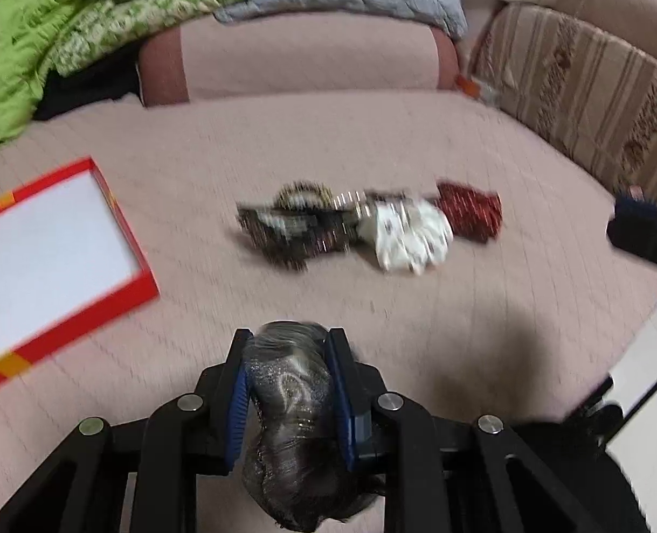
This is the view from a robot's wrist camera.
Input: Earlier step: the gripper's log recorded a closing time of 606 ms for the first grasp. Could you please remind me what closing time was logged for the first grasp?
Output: 606 ms
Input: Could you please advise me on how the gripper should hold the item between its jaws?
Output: Hold the soft, shiny fabric gently but securely so it doesn't slip or snag.
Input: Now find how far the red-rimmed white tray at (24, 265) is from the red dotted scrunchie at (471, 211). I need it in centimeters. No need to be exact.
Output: Looks like 46 centimeters.
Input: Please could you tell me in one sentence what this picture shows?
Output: It shows a gripper holding a dark, shiny scrunchie-like item over a pale pink sofa or bed surface, with more scrunchies and a red-edged tray nearby.
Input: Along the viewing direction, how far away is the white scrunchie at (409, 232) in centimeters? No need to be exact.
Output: It's 28 centimeters away.
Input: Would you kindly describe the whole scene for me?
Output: A black gripper with blue pads is holding a shiny dark grey piece of gathered fabric above a pale pink, quilted-looking surface. Several scrunchies, including white, red and dark ones, lie in a group further back, and a red-edged tray with a white inside sits to the left. Green and grey-blue fabrics and a striped, patterned cushion are visible at the back.
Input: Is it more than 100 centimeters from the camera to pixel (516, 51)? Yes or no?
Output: No
